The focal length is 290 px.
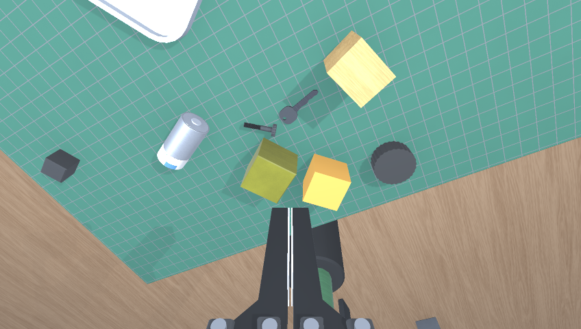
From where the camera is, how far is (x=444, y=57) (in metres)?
0.285

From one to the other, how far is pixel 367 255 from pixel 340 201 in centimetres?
154.9

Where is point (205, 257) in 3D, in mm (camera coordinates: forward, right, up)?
(446, -133, -144)

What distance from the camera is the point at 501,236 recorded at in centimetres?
160.9

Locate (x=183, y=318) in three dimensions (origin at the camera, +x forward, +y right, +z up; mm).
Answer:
(2161, -807, -1158)

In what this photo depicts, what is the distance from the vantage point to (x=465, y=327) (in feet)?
6.682

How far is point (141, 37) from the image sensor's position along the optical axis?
11.43 inches

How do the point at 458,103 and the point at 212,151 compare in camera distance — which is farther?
the point at 212,151

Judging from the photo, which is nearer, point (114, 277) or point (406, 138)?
point (406, 138)

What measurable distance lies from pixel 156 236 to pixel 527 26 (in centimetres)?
51.0

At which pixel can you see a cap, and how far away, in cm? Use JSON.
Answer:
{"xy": [393, 162], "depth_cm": 32.4}

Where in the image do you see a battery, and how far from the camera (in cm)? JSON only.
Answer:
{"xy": [183, 140], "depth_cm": 30.9}

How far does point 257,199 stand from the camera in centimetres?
38.5

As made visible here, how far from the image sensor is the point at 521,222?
155.1cm

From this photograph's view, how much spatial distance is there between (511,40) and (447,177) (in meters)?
0.157

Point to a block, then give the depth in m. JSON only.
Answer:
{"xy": [357, 69], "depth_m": 0.239}

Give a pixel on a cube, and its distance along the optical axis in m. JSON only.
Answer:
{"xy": [325, 182], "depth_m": 0.316}

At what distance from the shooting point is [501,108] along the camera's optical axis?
30.7cm

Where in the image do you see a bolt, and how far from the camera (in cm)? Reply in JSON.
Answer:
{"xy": [262, 127], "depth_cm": 32.2}

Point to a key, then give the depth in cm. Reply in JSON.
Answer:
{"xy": [293, 110], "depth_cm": 31.7}

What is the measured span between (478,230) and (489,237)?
3.50 inches

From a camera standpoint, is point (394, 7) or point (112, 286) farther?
point (112, 286)

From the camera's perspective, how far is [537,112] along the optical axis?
30.8 cm
